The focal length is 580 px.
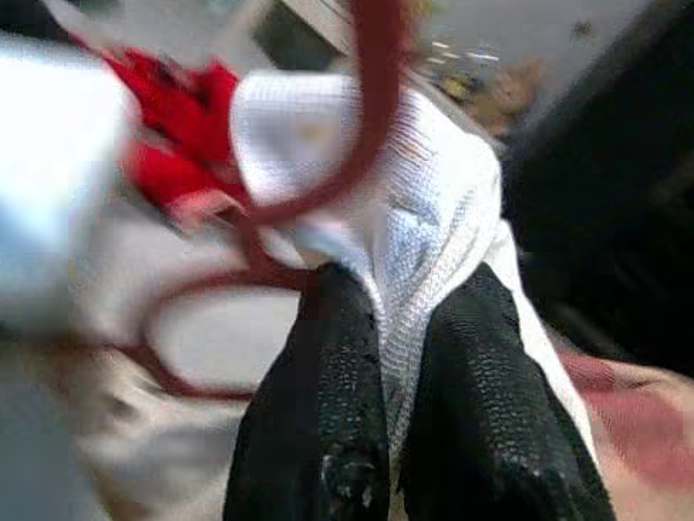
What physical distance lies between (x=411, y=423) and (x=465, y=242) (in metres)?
0.02

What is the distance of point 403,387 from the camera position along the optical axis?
0.07 meters

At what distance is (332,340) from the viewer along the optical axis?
67 mm

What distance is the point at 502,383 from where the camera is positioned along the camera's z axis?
6.2cm

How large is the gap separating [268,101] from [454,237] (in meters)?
0.04

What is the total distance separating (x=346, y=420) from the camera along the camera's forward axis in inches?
2.34

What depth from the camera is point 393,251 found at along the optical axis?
78mm

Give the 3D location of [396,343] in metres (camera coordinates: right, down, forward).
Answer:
(0.006, 0.010, 0.073)

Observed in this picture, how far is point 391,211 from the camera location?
0.265 feet

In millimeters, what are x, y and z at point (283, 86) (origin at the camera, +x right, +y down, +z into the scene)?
(-11, -31, 100)

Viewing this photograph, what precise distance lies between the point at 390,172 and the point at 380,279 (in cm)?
1.6

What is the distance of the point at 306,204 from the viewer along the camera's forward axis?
0.09 m

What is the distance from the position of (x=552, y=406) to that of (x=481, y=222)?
2.7 cm

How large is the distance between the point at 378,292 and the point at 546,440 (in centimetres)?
2.8

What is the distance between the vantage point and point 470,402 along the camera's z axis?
61mm

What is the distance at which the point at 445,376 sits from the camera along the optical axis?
65 mm

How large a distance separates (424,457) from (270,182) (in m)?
0.05

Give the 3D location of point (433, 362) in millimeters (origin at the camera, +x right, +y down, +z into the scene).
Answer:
(10, 12, 68)
